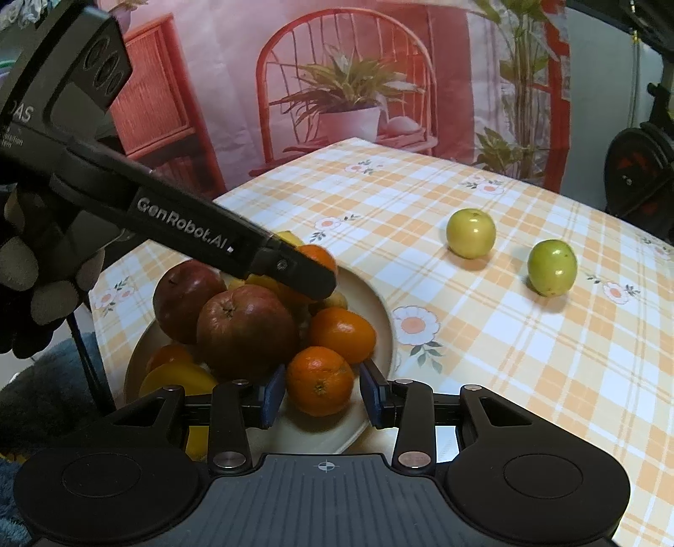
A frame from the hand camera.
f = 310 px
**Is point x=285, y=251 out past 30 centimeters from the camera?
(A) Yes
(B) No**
(B) No

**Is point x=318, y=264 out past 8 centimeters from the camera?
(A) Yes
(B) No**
(A) Yes

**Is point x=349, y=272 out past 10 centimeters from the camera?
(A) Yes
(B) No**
(A) Yes

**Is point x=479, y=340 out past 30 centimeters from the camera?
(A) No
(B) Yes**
(A) No

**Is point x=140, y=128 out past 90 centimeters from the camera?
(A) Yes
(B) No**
(B) No

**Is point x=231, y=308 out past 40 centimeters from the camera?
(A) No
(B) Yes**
(A) No

